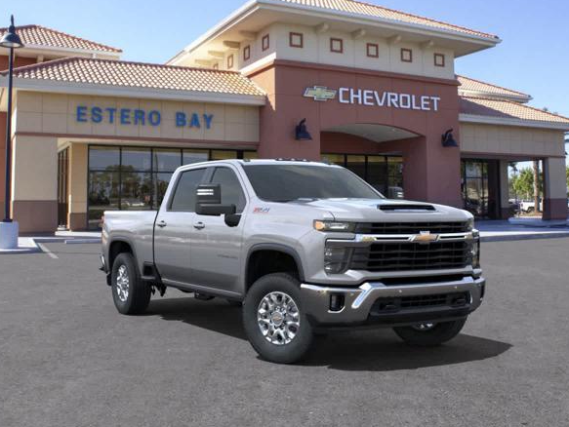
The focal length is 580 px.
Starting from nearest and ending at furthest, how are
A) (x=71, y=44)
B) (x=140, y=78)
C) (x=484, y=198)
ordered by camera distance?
1. (x=140, y=78)
2. (x=71, y=44)
3. (x=484, y=198)

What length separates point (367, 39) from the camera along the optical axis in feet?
93.6

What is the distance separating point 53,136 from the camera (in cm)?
2373

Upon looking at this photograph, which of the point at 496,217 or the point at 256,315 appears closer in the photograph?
the point at 256,315

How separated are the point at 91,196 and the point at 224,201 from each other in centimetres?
2326

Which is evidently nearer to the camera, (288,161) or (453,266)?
(453,266)

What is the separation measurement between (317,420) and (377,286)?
1515 millimetres

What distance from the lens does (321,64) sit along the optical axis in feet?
89.1

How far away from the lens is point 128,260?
8.34 meters

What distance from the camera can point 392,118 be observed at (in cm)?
2898

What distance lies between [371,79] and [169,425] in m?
26.1

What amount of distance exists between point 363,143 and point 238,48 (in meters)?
9.25

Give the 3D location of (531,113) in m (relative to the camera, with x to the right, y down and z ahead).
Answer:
(15.39, -6.24, 36.22)

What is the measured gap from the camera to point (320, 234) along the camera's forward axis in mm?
5418

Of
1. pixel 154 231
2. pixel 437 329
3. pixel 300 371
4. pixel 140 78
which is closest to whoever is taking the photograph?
pixel 300 371

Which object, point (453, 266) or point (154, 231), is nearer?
point (453, 266)

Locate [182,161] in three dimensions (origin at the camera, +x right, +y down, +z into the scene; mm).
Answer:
(-5181, -2666, 29683)

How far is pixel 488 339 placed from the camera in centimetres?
678

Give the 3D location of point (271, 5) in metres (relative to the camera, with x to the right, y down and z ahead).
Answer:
(-0.54, -8.87, 24.74)

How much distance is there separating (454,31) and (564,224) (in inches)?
508

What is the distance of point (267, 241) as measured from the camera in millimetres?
5880

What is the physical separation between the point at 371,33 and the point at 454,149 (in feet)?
25.0

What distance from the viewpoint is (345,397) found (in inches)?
186
